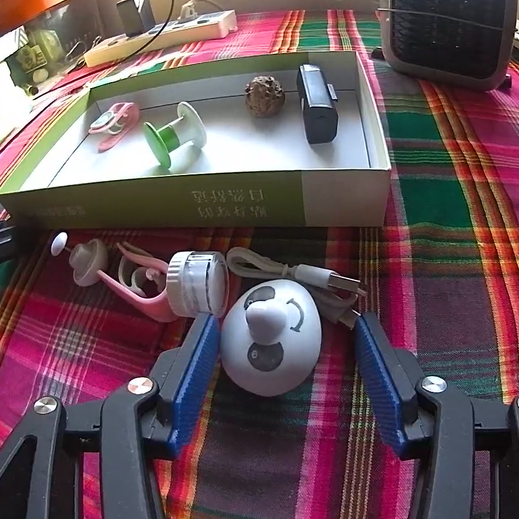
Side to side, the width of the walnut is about 2.7 centimetres.
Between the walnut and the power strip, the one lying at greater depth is the power strip.
